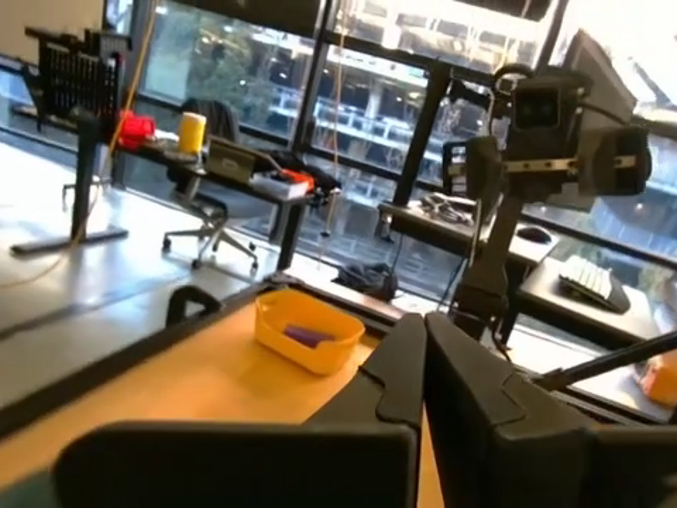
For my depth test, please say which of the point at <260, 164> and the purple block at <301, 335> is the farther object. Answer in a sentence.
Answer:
The point at <260, 164> is farther.
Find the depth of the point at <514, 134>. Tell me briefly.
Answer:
Estimated at 0.46 m.
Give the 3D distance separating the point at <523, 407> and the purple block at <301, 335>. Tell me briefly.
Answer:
About 0.63 m, straight-line.
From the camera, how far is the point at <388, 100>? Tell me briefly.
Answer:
Roughly 3.49 m from the viewpoint.
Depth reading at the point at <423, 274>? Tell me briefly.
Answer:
Maybe 3.42 m.
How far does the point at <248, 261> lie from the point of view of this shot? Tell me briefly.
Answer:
Approximately 3.58 m.
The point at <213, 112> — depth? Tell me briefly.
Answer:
About 3.34 m.
